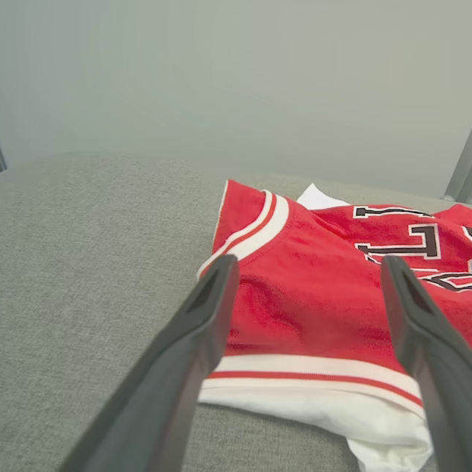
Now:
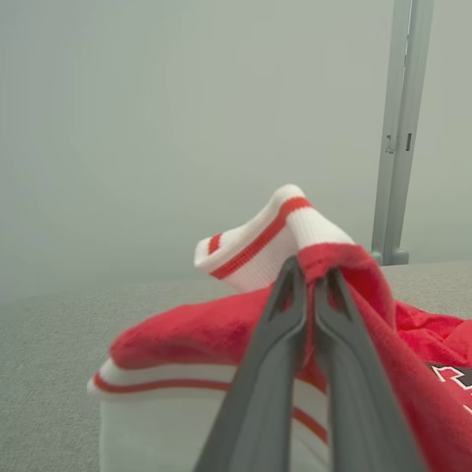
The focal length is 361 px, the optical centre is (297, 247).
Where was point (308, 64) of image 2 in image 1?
out of view
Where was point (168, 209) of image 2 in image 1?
[246, 99]
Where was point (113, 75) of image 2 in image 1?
out of view
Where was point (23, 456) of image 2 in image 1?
[95, 287]
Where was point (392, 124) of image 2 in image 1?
out of view
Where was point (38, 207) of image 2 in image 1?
[116, 69]
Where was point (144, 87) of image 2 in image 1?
out of view
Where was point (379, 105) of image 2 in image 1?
out of view
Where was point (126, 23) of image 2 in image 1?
out of view
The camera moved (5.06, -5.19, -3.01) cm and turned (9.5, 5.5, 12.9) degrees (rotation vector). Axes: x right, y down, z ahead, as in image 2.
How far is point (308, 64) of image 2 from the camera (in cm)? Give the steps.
In image 1: out of view, so can't triangulate
Estimated depth ≈ 64.0 cm
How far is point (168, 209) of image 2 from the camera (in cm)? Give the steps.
In image 1: (246, 99)
Lens distortion: small
Corrected for the turn = (246, 99) rotated by (-9.5, -5.5, -12.9) degrees = (189, 180)
Disparity in y = 180 - 209 = -29 px
Pixels from centre = 180 - 247 = -67 px
Depth = (focal length × move down - pixels from centre × move ahead) / disparity = (361 × (-5.19) - (-67) × (-3.01)) / (-29) = (-1873.59 - 201.67) / (-29) = -2075.26 / (-29) = 71.6 cm
